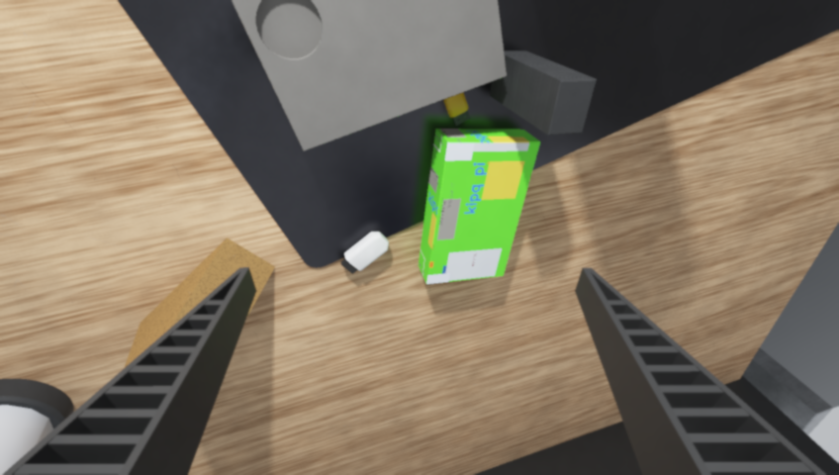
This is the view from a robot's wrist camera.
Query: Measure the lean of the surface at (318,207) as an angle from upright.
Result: 90°
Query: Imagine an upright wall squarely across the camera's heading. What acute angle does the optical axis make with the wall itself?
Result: 38°
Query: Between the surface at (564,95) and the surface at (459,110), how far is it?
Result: 10.2 cm
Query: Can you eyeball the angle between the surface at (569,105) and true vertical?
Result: 90°
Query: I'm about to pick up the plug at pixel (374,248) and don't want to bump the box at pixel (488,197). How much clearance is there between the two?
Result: 3.7 cm
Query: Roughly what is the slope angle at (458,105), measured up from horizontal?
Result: 1°
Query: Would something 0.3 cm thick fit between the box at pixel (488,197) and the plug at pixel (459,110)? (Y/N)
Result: Y
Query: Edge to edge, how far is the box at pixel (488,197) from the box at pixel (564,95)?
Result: 2.9 cm
